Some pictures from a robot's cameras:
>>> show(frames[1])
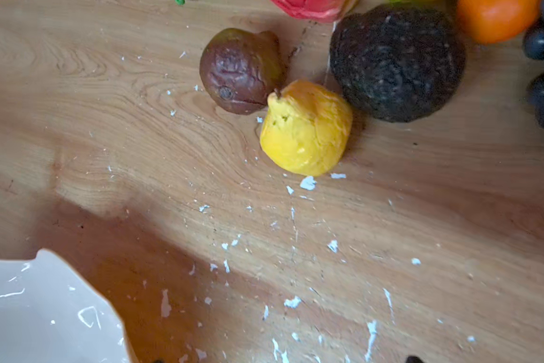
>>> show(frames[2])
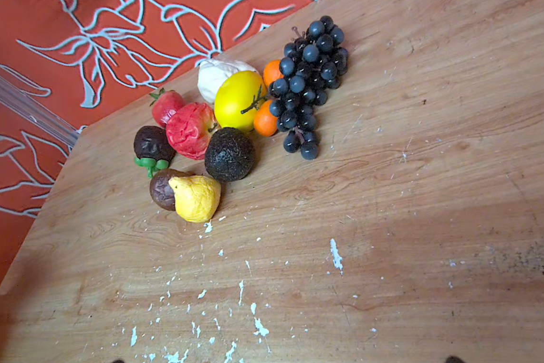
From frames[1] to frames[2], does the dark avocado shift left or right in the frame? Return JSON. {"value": "left"}
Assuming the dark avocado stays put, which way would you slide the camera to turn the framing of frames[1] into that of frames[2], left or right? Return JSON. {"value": "right"}
